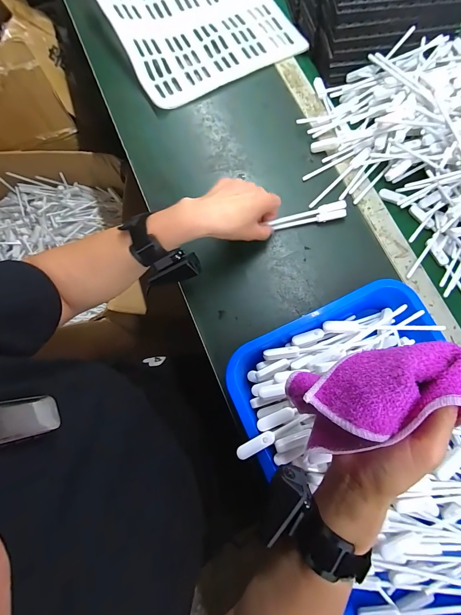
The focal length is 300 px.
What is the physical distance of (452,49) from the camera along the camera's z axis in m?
0.432

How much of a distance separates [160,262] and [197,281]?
0.218ft

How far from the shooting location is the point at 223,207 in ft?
1.175

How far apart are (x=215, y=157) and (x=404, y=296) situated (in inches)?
14.11

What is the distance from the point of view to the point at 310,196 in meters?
0.458

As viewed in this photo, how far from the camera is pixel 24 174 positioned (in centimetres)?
78.6

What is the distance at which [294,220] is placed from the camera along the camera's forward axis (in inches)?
17.37

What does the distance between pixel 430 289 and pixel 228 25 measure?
1.908 ft

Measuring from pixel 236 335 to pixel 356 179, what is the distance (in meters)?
0.313

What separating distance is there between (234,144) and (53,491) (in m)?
0.494

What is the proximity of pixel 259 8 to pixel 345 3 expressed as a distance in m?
0.236

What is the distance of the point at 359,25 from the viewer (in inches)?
16.31

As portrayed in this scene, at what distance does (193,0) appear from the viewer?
21.80 inches

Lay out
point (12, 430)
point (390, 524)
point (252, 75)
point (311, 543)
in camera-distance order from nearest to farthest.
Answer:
point (12, 430) → point (311, 543) → point (390, 524) → point (252, 75)

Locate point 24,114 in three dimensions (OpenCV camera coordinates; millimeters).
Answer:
(-447, -429, 729)

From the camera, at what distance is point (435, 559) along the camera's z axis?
0.296 m

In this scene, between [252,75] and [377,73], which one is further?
[252,75]

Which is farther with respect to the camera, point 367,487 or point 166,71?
point 166,71

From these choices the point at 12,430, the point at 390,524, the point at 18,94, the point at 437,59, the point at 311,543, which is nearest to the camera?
the point at 12,430

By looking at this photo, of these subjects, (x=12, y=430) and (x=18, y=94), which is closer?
(x=12, y=430)

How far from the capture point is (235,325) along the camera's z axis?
418mm

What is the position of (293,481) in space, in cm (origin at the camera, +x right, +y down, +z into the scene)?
(5.9, 15.7, 26.3)

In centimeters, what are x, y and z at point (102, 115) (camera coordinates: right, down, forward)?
(-40.2, -62.4, 103.9)
